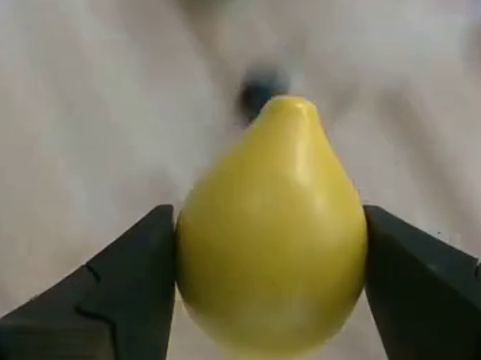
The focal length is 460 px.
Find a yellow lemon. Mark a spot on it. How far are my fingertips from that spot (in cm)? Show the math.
Where the fingertips would meet: pixel (278, 227), depth ≈ 10.9 cm
Yellow lemon: pixel (270, 268), depth ≈ 8.3 cm
Ahead = object depth − fingertip depth = 8.3 − 10.9 = -2.6 cm
Right of the fingertips ≈ -0.4 cm
Down from the fingertips ≈ 0.3 cm
Distance = √(ahead² + right² + down²) = √((-2.6)² + (-0.4)² + 0.3²) = 2.6 cm
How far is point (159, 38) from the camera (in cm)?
23.0
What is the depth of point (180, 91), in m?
0.227
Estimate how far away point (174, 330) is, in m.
0.211
